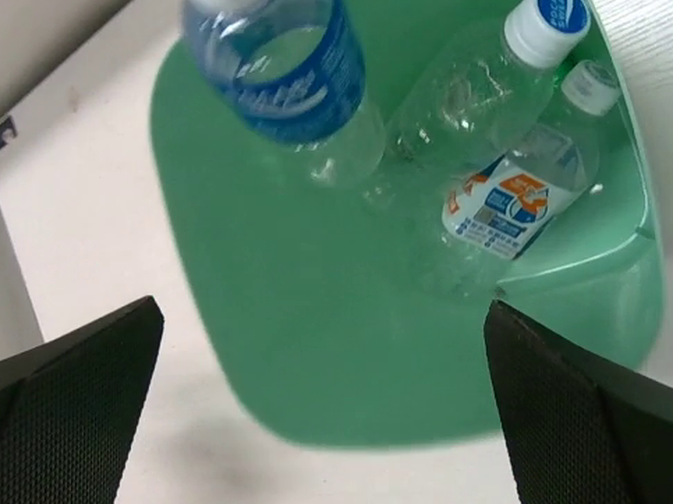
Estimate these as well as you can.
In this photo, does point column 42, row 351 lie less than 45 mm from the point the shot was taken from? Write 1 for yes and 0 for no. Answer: 0
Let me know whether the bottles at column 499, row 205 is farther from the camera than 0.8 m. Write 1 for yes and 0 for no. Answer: 0
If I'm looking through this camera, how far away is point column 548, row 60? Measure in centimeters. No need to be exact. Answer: 24 cm
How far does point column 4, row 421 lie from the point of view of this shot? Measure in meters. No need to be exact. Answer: 0.08 m
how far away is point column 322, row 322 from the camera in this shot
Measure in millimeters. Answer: 332 mm
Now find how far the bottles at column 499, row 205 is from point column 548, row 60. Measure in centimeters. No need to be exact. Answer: 12 cm
